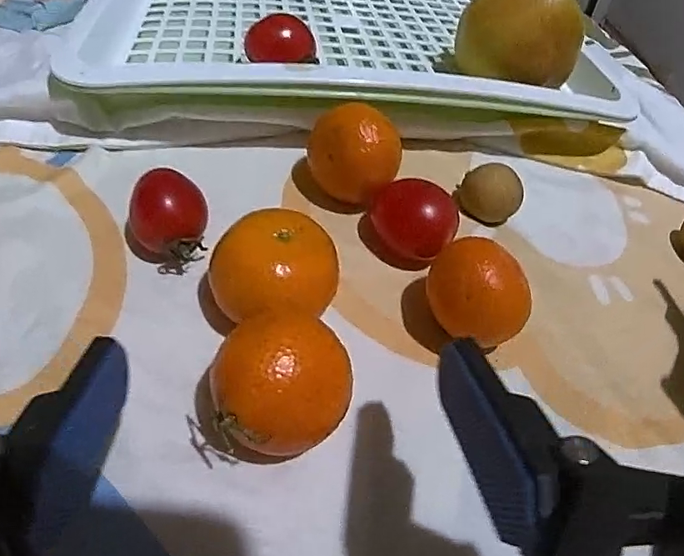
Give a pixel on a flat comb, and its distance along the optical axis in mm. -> Can't see any flat comb.
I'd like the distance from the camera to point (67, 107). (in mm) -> 202
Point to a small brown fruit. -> (491, 192)
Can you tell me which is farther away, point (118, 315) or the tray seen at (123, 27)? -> tray seen at (123, 27)
